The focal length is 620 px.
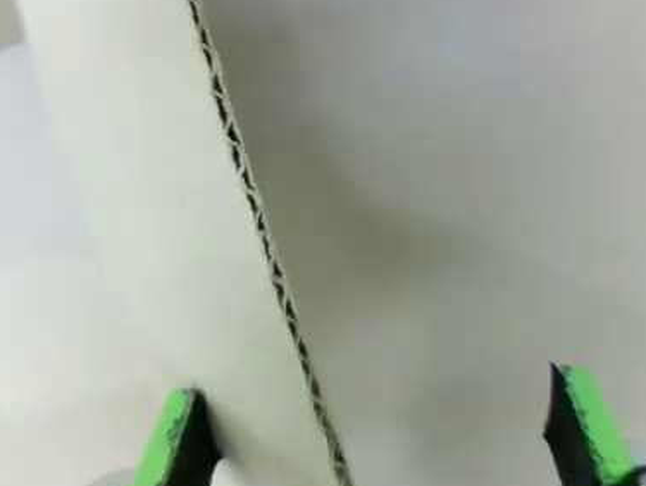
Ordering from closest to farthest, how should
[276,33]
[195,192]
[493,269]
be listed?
[195,192] → [276,33] → [493,269]

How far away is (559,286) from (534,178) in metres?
0.06

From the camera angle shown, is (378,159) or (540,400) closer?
(378,159)

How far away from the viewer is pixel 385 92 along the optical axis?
278mm

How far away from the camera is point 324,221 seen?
29.3cm

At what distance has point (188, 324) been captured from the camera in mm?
139

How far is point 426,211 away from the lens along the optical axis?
0.963 feet

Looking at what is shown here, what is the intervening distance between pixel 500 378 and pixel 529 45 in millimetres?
171

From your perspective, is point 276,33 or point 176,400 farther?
point 276,33

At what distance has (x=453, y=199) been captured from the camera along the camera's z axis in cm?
29.3

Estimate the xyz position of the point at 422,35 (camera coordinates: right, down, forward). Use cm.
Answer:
(4.4, -9.4, 27.2)

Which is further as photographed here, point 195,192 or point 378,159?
point 378,159

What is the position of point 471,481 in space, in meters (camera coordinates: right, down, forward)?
(0.084, 0.138, 0.338)

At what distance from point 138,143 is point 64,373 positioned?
0.22 meters

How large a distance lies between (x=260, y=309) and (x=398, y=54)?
0.597 ft

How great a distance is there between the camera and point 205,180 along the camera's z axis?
0.398 ft

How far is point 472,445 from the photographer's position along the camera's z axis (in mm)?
331

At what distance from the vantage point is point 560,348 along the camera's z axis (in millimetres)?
317

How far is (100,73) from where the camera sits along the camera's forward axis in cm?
12.9

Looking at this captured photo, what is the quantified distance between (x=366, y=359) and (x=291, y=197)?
0.09 metres

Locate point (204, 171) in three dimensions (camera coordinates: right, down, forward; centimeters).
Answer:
(-2.3, -1.4, 12.1)

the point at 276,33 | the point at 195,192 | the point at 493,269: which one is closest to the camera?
the point at 195,192

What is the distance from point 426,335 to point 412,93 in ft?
0.39
